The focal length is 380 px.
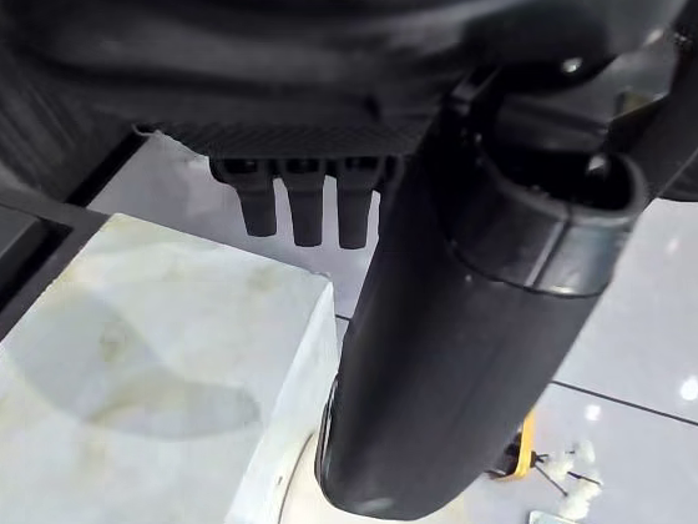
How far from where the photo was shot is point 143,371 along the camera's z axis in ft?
0.594

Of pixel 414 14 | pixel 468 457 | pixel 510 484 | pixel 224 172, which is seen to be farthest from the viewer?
pixel 510 484

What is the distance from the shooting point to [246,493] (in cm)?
16.0

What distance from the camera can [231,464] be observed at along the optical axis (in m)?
0.157

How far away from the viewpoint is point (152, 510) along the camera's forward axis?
0.147m

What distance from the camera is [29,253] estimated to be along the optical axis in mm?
237

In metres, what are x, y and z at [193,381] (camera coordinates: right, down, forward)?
(-0.072, 0.056, 0.177)

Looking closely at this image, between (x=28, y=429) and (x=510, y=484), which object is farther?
(x=510, y=484)

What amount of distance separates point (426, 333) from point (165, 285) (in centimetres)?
19.4

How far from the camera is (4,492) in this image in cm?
15.3

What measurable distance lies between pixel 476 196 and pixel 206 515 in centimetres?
16.5

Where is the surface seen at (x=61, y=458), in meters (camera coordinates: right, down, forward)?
(-0.121, 0.083, 0.160)

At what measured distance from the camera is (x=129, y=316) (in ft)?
0.651

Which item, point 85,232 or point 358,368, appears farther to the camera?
point 85,232

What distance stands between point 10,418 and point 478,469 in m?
0.206

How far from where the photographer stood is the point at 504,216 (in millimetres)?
40

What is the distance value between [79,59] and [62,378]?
18.8 centimetres

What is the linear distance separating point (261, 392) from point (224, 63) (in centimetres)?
15.6

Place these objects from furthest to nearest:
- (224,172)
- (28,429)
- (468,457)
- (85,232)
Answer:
(85,232), (28,429), (224,172), (468,457)

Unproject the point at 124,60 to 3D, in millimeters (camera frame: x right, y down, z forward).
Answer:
(-25, -22, 44)

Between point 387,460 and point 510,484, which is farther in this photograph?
point 510,484

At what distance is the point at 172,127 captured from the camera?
0.065 m

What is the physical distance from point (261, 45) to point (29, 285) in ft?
0.792
